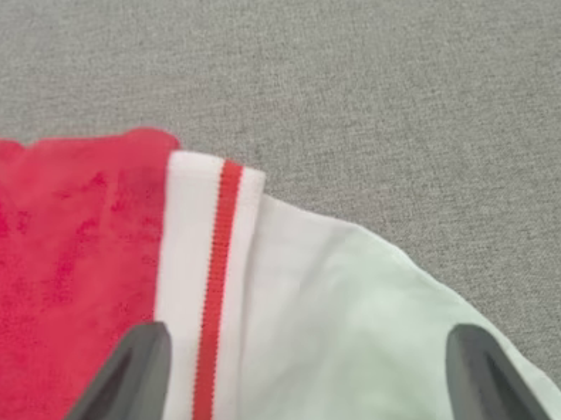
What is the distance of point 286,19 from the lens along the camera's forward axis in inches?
12.13

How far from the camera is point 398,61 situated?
28.3cm

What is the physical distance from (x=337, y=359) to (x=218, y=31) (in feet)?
0.68

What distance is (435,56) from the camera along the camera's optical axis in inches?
11.16

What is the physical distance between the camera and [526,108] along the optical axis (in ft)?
0.85

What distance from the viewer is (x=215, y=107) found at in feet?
0.90

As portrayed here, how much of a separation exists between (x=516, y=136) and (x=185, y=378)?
0.17 metres

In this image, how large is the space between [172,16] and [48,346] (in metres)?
0.21

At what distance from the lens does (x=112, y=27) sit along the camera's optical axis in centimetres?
31.8

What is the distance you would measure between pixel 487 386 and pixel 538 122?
184 mm

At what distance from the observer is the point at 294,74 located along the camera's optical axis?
283mm

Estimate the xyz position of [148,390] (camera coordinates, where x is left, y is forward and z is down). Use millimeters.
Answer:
(18, 95, 24)

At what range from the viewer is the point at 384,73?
0.28 metres

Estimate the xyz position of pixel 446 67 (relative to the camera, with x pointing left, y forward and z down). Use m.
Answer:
(-0.066, 0.278, -0.056)

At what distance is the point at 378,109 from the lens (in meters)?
0.27

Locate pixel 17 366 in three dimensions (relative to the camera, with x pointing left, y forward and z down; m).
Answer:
(0.054, 0.146, 0.032)
